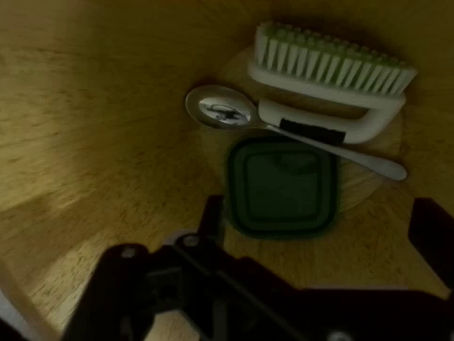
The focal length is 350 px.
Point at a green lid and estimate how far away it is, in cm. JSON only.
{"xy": [283, 189], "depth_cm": 27.8}
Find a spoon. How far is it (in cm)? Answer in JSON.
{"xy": [230, 111], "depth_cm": 25.7}
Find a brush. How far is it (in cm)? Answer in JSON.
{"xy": [324, 82], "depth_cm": 22.3}
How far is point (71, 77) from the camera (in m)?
0.167
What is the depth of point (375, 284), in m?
0.254
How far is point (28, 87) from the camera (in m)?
0.152
